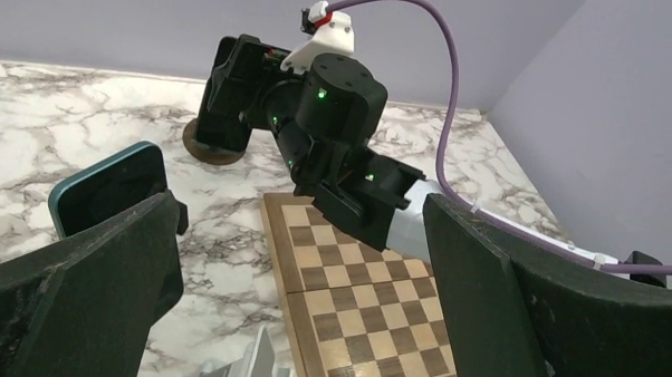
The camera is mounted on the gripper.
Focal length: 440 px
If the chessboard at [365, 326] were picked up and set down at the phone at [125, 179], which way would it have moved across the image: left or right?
left
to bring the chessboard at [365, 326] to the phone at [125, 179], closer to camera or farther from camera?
closer
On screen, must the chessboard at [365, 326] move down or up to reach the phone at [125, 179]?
up
